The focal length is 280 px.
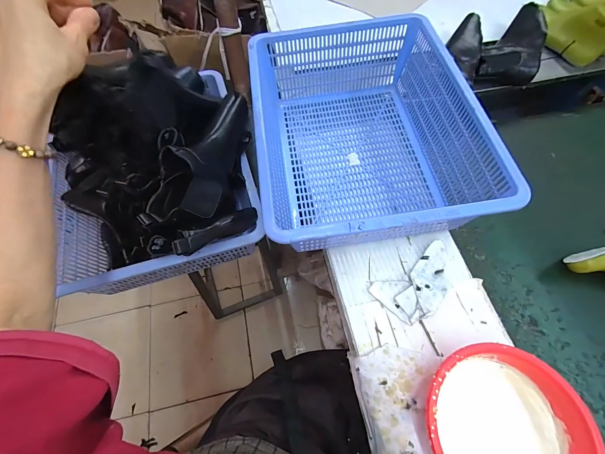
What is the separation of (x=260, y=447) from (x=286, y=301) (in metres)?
0.909

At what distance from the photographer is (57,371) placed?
0.199 meters

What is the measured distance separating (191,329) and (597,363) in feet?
4.020

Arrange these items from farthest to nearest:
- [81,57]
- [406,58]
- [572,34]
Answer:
1. [572,34]
2. [406,58]
3. [81,57]

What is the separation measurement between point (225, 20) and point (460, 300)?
0.568 metres

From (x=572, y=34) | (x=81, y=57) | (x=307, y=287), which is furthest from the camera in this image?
(x=307, y=287)

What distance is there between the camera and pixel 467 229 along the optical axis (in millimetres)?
579

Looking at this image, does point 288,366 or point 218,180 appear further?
point 288,366

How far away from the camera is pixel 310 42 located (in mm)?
618

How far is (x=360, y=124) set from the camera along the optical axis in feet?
2.139

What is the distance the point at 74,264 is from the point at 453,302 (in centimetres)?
67.2

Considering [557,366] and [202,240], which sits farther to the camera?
[557,366]

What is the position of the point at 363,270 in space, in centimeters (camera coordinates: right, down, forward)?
(11.0, 7.8, 50.3)

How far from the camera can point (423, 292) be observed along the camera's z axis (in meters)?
0.461

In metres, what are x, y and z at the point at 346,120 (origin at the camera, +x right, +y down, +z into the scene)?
(0.105, -0.252, 0.659)

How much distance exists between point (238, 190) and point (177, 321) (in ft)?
3.067

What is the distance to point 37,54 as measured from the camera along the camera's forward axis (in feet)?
0.799

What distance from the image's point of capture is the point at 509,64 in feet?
2.268

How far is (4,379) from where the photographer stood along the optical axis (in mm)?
174

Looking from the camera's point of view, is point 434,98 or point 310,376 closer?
point 310,376

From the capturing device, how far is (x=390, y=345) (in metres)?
0.445

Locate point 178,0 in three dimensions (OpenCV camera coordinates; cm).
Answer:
(-56.2, -102.7, 126.3)

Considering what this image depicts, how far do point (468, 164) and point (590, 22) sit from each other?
65.5cm
